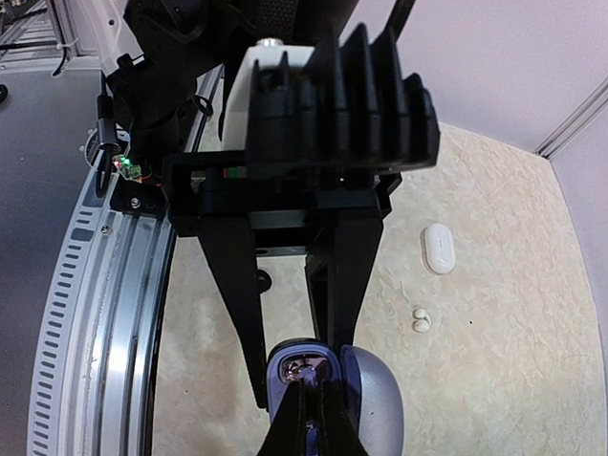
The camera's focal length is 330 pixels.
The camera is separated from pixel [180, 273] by thirty-two centimetres.
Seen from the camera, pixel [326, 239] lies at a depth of thirteen centimetres.
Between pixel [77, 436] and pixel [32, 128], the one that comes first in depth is pixel [77, 436].
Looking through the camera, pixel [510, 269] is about forty-two centimetres away.
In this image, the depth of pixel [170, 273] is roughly thirty-two centimetres.
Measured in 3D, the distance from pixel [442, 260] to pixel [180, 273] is thirty-one centimetres.
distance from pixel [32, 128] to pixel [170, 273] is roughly thirty-three centimetres
